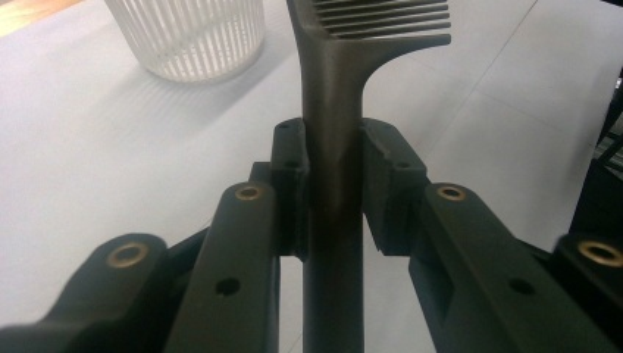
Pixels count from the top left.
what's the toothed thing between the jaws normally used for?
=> It's normally used for combing hair.
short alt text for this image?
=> Black gripper holding a dark comb
Depth-wise, which is further back, point (x=99, y=181) or point (x=175, y=81)?
=> Point (x=175, y=81).
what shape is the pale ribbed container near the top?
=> It's round and narrows toward the bottom.
